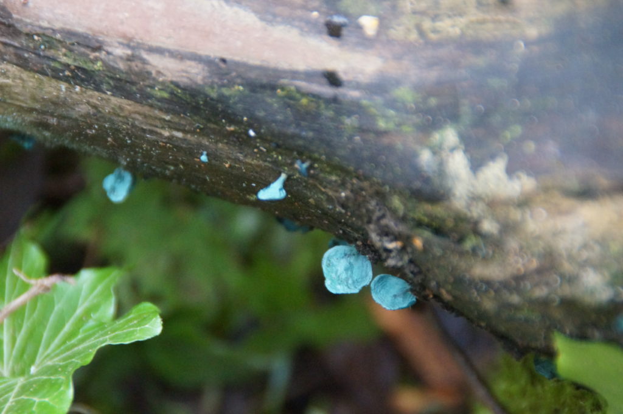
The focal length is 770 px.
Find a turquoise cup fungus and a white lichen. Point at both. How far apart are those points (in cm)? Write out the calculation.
Turquoise cup fungus: pixel (392, 292), depth ≈ 9.7 cm
White lichen: pixel (462, 175), depth ≈ 8.8 cm
Offset across the image ≈ 1.6 cm
Depth offset = 9.7 - 8.8 = 0.9 cm
Total distance = √(offset across the image² + depth offset²) = √(1.6² + 0.9²) = 1.8 cm
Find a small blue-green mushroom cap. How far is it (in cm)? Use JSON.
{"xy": [345, 270], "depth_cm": 9.8}
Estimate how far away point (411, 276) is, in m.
0.095
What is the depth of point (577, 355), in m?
0.086
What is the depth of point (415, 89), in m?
0.090
